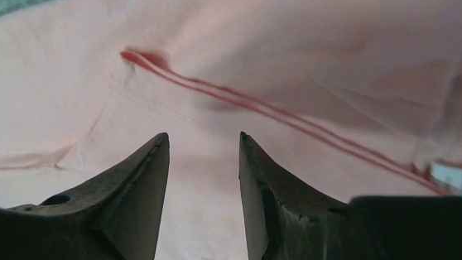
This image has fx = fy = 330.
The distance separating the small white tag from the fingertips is 5.0 inches.
